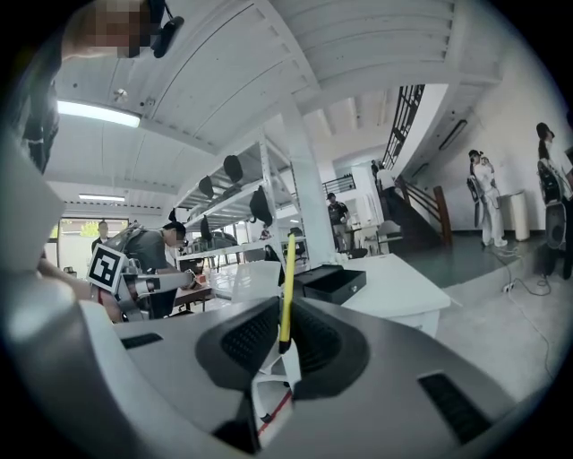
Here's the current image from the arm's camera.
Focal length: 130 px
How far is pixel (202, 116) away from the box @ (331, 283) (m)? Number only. 2.49
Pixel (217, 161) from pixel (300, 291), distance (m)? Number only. 2.78
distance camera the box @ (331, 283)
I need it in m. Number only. 0.55
